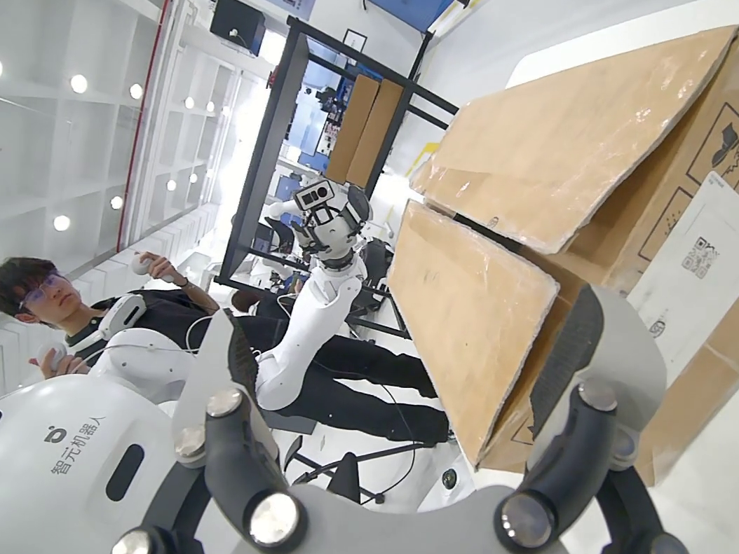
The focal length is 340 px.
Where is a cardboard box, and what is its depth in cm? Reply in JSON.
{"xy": [667, 175], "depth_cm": 14.9}
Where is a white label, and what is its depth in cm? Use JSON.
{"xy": [721, 239], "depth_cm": 17.0}
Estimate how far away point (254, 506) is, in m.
0.06
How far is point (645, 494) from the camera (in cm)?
7.5
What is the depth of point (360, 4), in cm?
354.3
